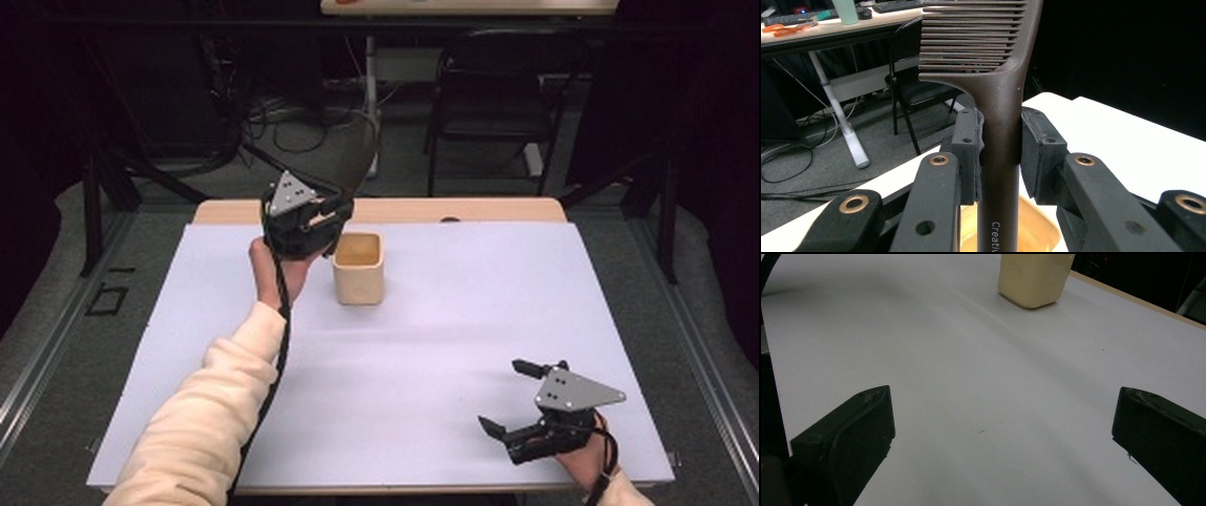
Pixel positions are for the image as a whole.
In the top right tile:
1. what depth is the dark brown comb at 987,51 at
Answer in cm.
9.9 centimetres
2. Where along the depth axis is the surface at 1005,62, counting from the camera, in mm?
98 millimetres
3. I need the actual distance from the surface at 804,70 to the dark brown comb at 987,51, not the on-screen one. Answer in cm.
177.4 centimetres
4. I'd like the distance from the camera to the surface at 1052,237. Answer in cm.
18.9 centimetres
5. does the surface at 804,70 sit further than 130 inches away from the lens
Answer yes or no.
no
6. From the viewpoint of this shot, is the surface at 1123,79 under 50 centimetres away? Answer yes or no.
no
